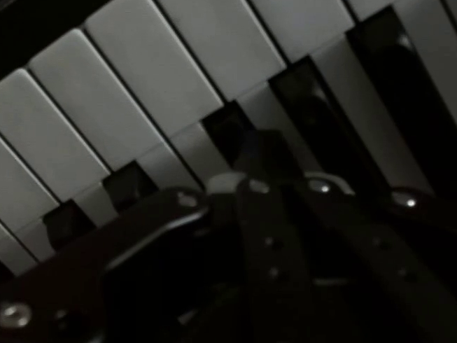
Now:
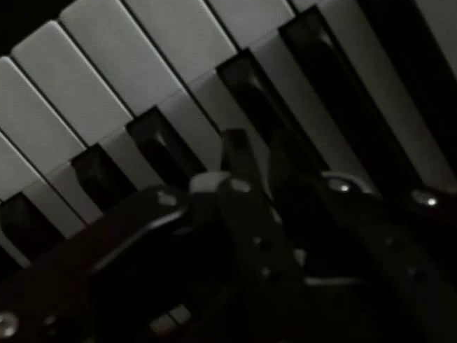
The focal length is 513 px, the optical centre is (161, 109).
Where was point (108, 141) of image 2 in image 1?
[82, 197]
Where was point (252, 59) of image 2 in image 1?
[240, 112]
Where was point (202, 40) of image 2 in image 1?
[185, 91]
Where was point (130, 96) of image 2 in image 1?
[106, 150]
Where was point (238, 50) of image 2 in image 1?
[225, 102]
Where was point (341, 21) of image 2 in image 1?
[337, 74]
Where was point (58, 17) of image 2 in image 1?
[27, 65]
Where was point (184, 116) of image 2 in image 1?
[166, 172]
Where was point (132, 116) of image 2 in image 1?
[109, 171]
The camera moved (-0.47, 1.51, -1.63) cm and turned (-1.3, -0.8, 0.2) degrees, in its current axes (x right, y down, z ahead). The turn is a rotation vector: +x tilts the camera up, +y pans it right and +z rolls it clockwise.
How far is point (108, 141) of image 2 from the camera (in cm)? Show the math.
Match in image 1: (82, 197)
Lens distortion: small
Without the rotation = (82, 197) rotated by (1.3, 0.8, -0.2) degrees = (90, 185)
Parallax in y = 185 - 141 = 44 px
Pixels from centre = 185 - 109 = 76 px
Depth = (focal length · move down - pixels from centre · move ahead) / parallax = (513 · 1.51 - 76 · (-1.63)) / 44 = (774.63 - (-123.88)) / 44 = 898.51 / 44 = 20.4 cm
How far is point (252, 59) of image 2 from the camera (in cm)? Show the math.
Match in image 1: (240, 112)
Lens distortion: small
Without the rotation = (240, 112) rotated by (1.3, 0.8, -0.2) degrees = (247, 100)
Parallax in y = 100 - 59 = 41 px
Pixels from centre = 100 - 109 = -9 px
Depth = (focal length · move down - pixels from centre · move ahead) / parallax = (513 · 1.51 - (-9) · (-1.63)) / 41 = (774.63 - 14.67) / 41 = 759.96 / 41 = 18.5 cm
